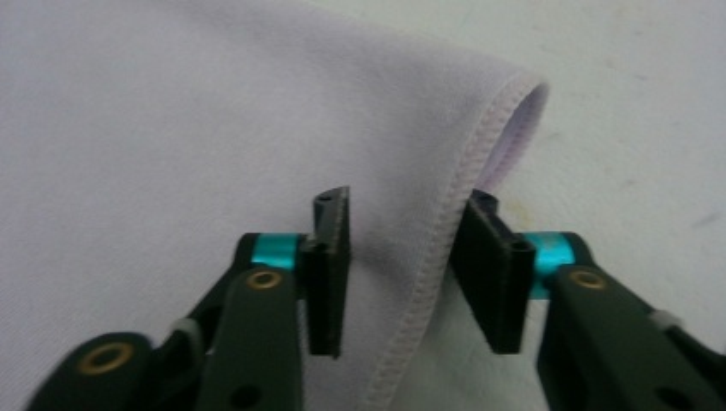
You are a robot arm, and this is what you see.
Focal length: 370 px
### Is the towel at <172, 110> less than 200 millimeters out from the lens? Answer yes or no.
Yes

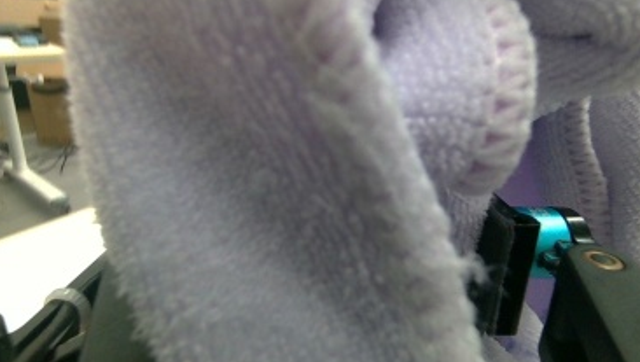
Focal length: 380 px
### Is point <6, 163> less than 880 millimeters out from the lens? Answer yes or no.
No

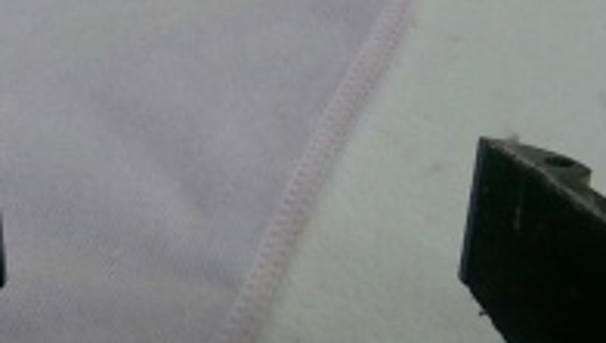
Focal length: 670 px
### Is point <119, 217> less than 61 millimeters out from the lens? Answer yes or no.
No

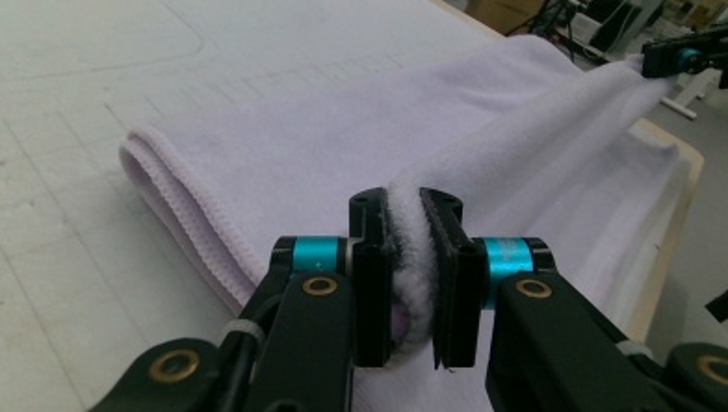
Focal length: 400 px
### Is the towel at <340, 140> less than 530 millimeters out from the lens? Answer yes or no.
Yes

